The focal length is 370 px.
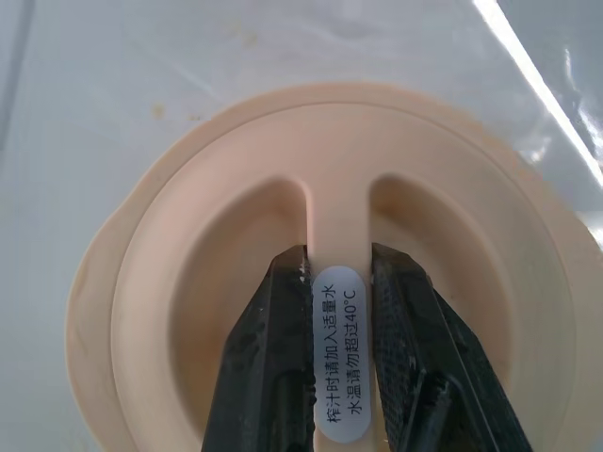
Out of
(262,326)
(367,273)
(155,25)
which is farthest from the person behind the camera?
(155,25)

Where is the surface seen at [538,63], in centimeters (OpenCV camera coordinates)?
(8.3, -5.8, 12.7)

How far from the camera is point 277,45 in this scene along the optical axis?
13.8 centimetres

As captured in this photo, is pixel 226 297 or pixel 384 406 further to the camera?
pixel 226 297

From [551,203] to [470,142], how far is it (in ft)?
0.09

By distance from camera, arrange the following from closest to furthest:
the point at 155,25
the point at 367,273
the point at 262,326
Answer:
the point at 262,326 → the point at 367,273 → the point at 155,25

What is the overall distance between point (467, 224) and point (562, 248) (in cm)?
2.5

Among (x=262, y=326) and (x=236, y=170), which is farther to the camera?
(x=236, y=170)

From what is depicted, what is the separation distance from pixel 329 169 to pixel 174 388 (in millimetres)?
66

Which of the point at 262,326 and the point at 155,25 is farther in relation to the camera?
the point at 155,25

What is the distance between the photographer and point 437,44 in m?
0.13

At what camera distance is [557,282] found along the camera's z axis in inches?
3.65

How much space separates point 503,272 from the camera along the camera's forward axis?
94 mm

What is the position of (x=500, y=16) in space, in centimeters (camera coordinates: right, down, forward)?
(7.2, -7.6, 13.1)

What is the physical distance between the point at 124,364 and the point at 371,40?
5.13 inches

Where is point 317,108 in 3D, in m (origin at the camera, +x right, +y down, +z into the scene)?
(0.005, -0.033, 0.103)

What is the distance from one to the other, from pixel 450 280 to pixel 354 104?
0.06 meters

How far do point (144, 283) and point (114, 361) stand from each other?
2.0cm

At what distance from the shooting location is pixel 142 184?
0.334 feet

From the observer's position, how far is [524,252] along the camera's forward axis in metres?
0.10

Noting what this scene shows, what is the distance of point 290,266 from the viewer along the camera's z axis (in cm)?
8.3

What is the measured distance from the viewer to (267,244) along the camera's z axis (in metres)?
0.11

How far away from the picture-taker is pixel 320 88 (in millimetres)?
107
